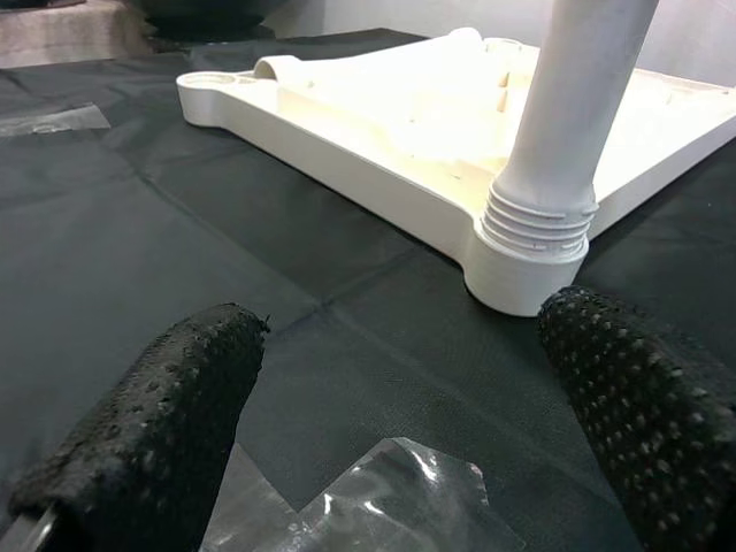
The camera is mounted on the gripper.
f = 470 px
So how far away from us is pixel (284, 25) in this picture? 107.6 cm
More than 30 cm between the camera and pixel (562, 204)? no
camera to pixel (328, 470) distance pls 14.7 cm
